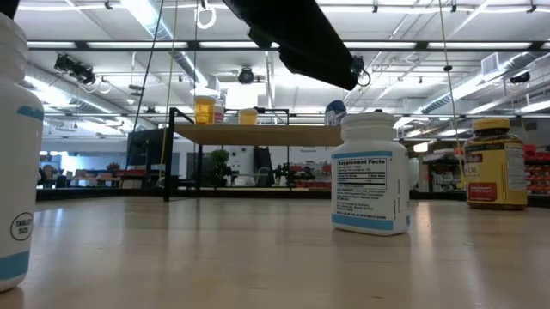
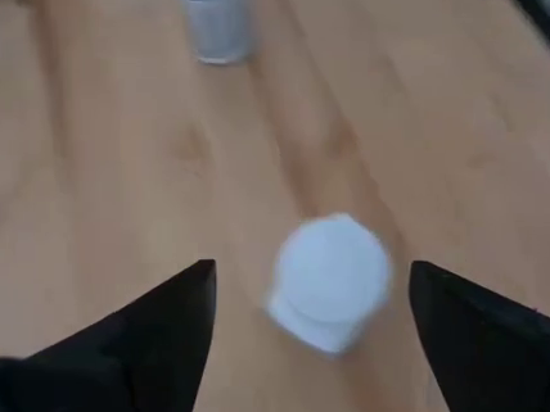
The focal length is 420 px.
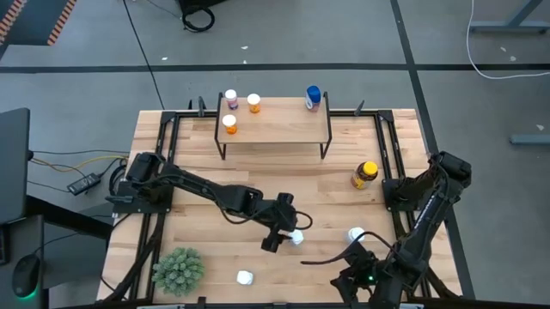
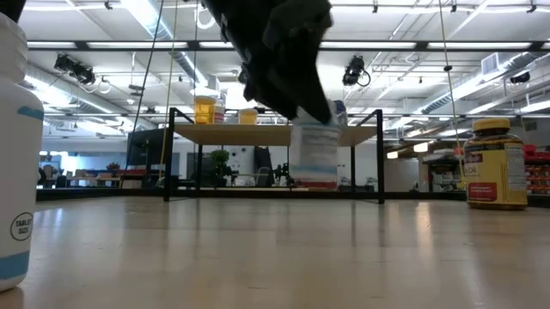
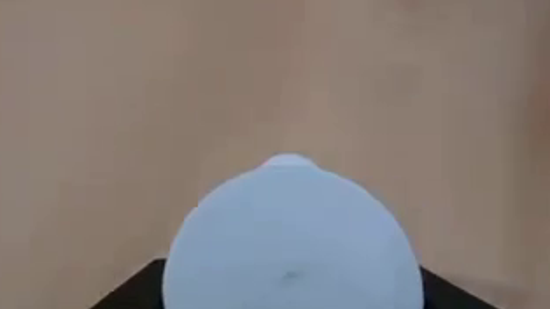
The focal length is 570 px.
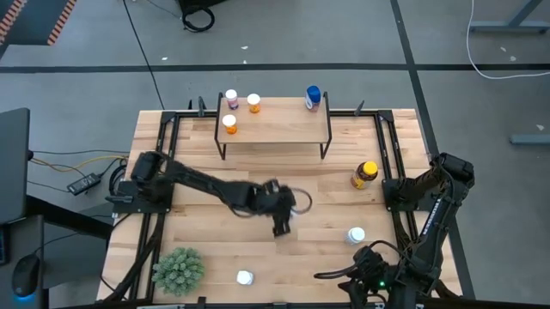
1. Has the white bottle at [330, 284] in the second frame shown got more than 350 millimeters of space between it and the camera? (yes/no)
No
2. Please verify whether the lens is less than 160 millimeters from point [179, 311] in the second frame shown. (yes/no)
Yes
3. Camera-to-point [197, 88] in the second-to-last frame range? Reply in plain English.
Approximately 225 millimeters.
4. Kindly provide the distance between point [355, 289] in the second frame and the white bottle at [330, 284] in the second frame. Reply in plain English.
9 millimeters or so.
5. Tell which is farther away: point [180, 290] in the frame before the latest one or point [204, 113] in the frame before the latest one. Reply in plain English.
Point [204, 113] in the frame before the latest one.
